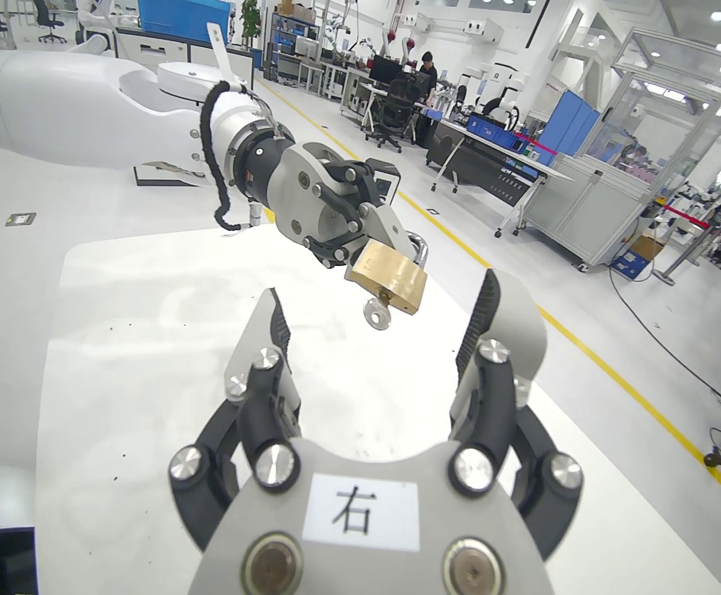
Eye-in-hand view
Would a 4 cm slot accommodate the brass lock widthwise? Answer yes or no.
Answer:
yes
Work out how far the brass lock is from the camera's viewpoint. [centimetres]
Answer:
approx. 15.9 cm
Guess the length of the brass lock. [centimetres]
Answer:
approx. 4.6 cm
